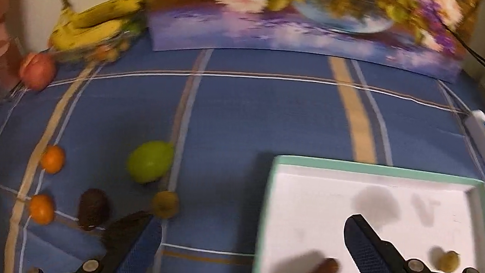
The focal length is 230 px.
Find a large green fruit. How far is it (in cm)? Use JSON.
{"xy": [149, 161], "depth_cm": 20.4}
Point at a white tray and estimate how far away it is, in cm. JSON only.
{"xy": [328, 194], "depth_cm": 21.5}
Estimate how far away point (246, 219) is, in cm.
20.5
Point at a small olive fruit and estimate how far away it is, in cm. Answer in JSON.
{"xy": [165, 205], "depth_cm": 19.3}
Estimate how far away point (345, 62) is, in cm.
33.3
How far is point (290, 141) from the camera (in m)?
0.25
